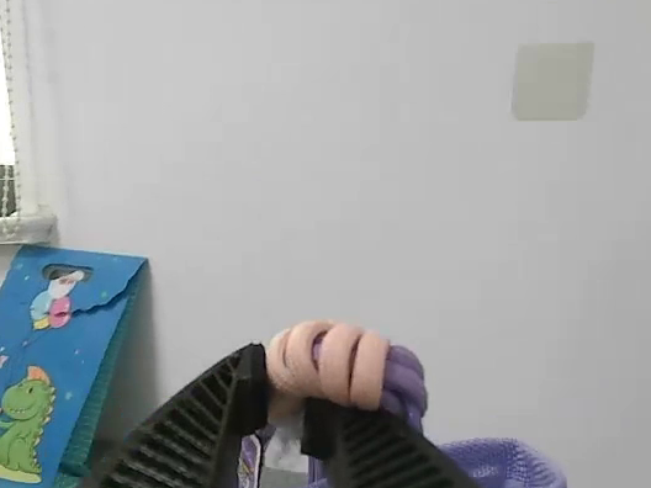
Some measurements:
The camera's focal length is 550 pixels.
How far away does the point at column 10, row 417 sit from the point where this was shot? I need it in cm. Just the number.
56.7
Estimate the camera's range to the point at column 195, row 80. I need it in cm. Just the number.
57.7
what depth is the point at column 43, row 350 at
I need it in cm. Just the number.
58.6
